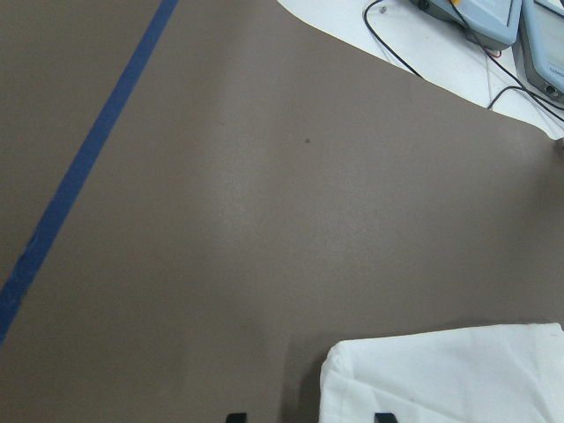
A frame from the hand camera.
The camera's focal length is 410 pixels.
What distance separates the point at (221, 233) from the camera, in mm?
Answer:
Maybe 230mm.
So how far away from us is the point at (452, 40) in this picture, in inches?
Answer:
That's 23.9in.
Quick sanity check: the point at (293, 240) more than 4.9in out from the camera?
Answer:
yes
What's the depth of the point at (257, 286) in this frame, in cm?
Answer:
Its depth is about 22.4cm.
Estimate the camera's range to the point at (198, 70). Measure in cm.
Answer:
About 27.4cm from the camera.
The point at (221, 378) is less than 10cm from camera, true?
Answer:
no
